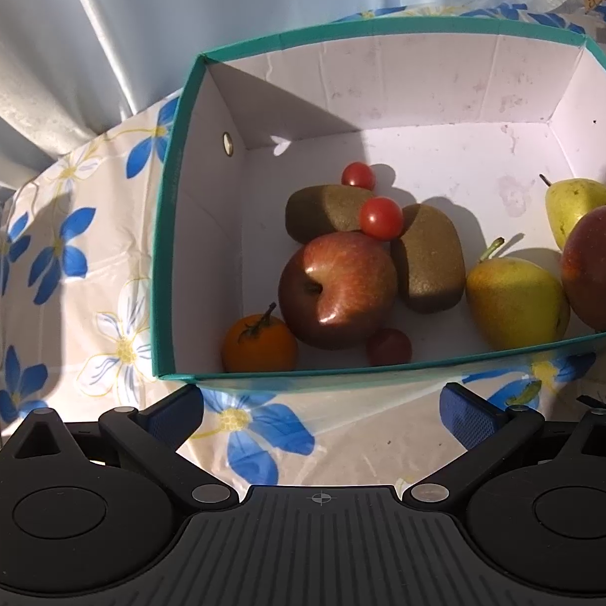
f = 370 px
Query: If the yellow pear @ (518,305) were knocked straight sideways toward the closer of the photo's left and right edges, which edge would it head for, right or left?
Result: right
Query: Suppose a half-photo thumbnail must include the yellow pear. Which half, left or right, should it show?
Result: right
